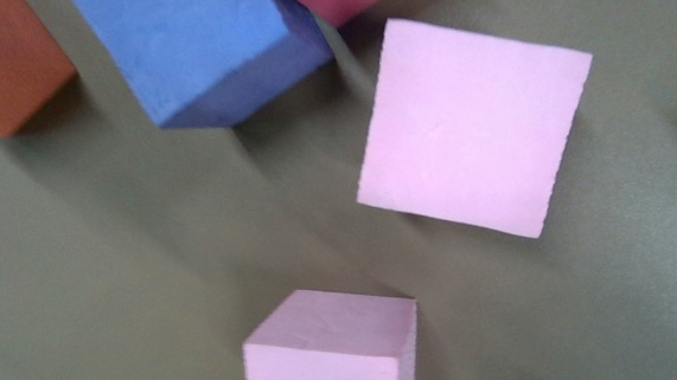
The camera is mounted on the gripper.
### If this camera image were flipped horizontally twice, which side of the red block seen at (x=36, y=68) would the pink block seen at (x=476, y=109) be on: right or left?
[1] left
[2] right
2

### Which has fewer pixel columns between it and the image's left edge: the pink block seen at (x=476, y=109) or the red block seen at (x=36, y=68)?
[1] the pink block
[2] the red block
2

